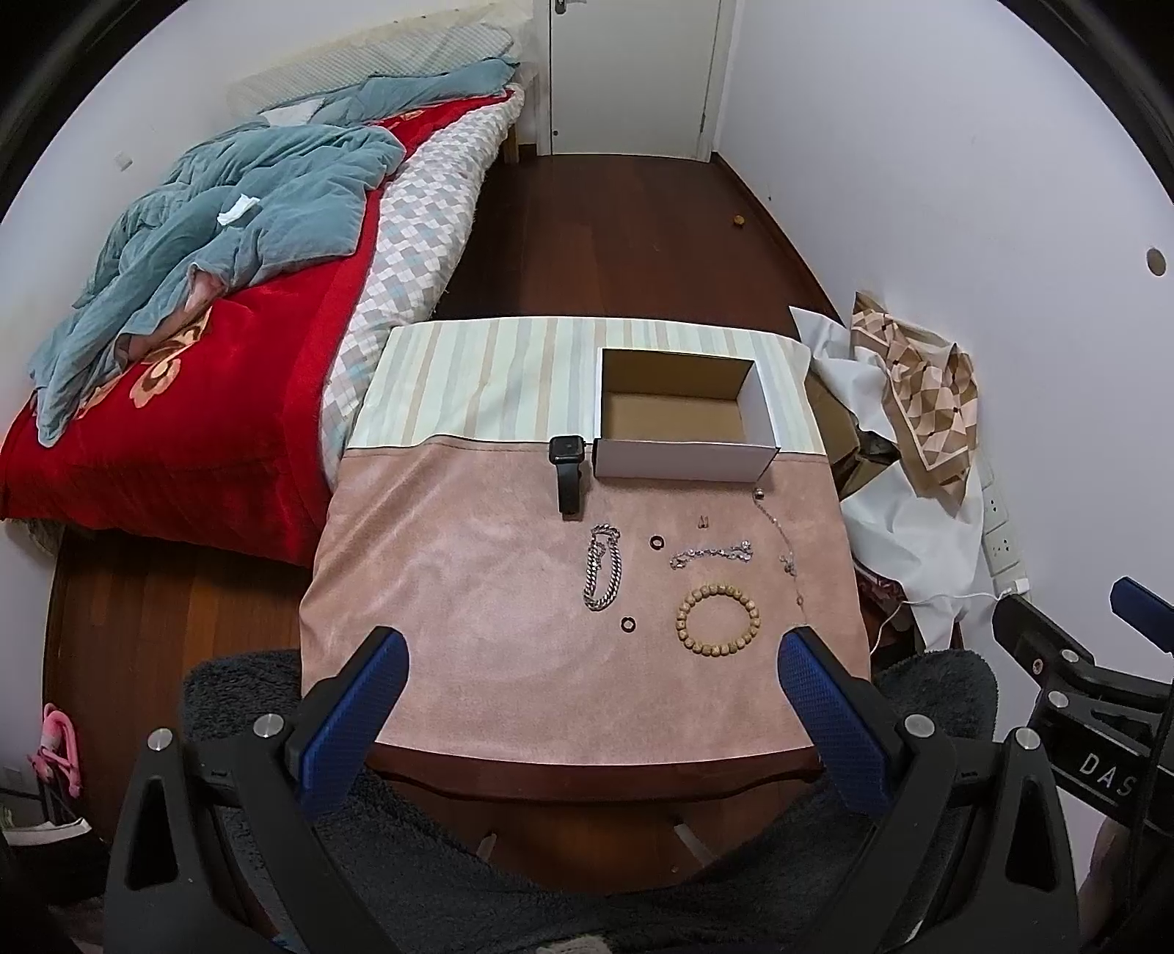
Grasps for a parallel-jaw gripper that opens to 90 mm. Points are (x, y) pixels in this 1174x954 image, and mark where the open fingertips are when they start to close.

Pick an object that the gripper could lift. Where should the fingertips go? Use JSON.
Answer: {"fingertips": [[547, 487], [587, 486]]}

